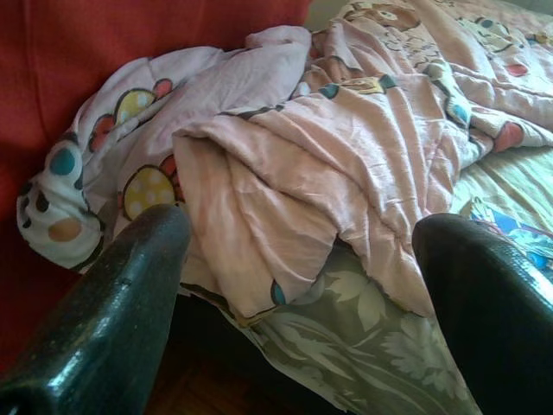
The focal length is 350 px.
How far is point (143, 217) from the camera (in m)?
0.088
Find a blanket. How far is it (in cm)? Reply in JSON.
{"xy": [413, 88], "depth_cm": 51.4}
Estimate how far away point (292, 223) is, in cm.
34.2
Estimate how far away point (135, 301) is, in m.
0.064
